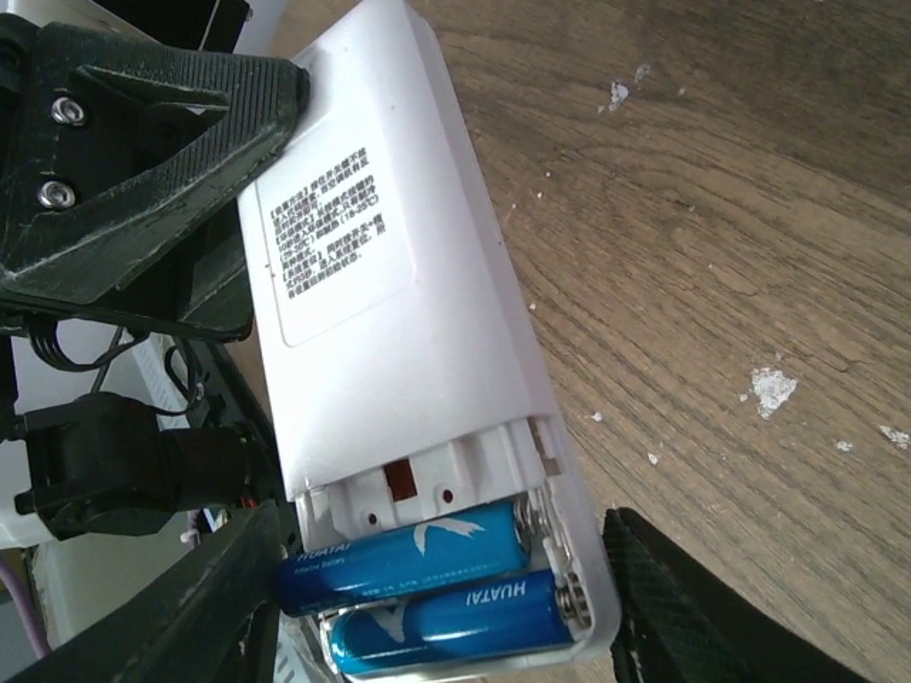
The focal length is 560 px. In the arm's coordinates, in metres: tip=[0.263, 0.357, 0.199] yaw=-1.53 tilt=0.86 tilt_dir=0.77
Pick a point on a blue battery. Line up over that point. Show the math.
Blue battery: pixel (476, 544)
Going straight down, the gripper lands at: (461, 541)
Offset right in the picture ≈ 0.008 m
Offset up in the picture ≈ 0.002 m
Picture right, in the arm's axes = (cos(yaw), sin(yaw)) = (cos(-1.53), sin(-1.53)) = (0.041, -0.999)
Picture up, in the arm's axes = (-sin(yaw), cos(yaw)) = (0.999, 0.041)
Move = offset right × picture right + offset up × picture up = 0.008 × (0.041, -0.999) + 0.002 × (0.999, 0.041) = (0.002, -0.008) m
Goal = tip + move = (0.263, 0.357) + (0.002, -0.008) = (0.265, 0.349) m
Length of the move = √(0.002² + (-0.008)²) = 0.008 m
Lined up before moving (within 0.02 m)? 0.008 < 0.02, so yes
